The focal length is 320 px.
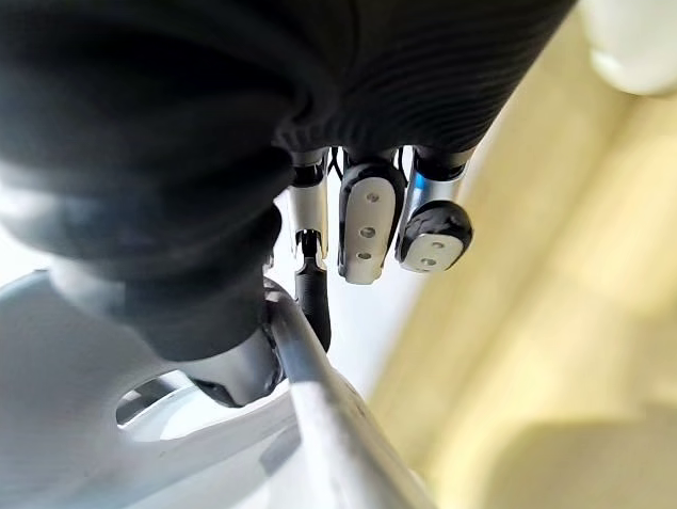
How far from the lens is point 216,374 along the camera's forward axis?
0.085m

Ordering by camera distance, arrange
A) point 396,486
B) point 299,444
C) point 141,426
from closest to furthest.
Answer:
point 396,486 < point 299,444 < point 141,426

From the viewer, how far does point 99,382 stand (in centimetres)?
8.4

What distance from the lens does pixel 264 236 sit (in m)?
0.064

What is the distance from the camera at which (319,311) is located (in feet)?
0.438

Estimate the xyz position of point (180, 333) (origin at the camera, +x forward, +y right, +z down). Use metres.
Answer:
(0.066, -0.033, 0.017)

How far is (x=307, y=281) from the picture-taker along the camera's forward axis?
0.443 feet

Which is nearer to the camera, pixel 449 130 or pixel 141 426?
pixel 449 130

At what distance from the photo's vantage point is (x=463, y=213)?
0.115 metres

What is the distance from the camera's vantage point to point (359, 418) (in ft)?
0.236

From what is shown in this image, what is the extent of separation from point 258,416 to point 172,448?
0.030 meters

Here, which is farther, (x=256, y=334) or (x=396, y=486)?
(x=256, y=334)

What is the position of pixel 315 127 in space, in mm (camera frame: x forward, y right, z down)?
(66, -5, -26)

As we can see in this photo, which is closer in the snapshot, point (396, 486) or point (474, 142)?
point (396, 486)

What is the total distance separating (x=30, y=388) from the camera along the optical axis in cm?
8.0

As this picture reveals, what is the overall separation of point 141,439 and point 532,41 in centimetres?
14.6

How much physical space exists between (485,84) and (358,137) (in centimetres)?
2.6

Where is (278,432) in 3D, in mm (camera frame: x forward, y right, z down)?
(82, -16, 47)

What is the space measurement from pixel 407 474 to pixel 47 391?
0.309 feet

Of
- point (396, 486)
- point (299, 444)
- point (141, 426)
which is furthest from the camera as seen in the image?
point (141, 426)

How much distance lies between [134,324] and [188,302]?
0.011 meters

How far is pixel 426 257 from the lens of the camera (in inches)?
5.02

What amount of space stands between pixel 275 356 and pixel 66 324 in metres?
0.055
